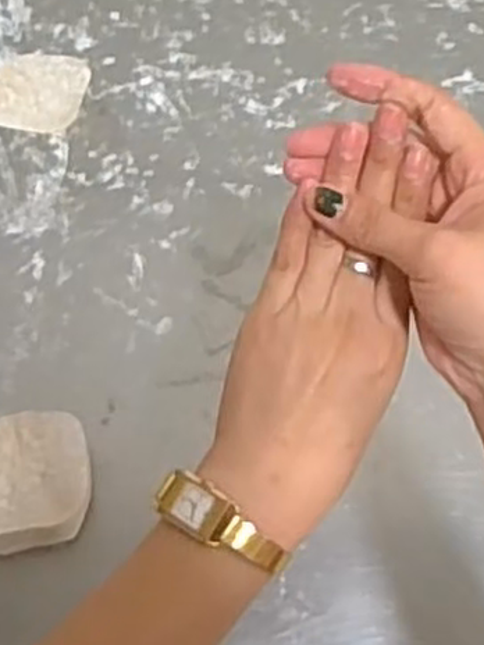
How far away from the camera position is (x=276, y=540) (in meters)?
0.37

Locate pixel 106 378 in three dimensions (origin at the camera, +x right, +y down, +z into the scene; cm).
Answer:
(-9.6, 4.0, 67.0)

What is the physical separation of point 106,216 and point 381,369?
1.296 feet

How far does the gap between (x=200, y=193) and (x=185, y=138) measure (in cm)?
5.6

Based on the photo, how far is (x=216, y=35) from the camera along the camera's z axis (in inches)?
31.62

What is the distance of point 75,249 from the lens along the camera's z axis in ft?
2.35

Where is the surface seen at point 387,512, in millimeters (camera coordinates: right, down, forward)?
(97, 127, 626)

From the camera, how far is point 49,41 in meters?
0.80

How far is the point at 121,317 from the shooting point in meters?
0.69

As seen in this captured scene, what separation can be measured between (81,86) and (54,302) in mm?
201

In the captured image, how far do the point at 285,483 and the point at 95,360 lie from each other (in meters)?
0.33

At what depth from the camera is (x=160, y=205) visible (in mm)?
733

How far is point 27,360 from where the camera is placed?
0.68m

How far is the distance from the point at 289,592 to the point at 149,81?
0.43 m

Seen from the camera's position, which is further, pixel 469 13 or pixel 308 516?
pixel 469 13

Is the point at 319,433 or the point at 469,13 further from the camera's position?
the point at 469,13

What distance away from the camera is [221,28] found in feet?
2.64

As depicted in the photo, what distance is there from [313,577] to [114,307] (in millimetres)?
241

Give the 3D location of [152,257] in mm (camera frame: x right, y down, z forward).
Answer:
(-68, -49, 713)

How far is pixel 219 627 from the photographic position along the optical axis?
35.8cm
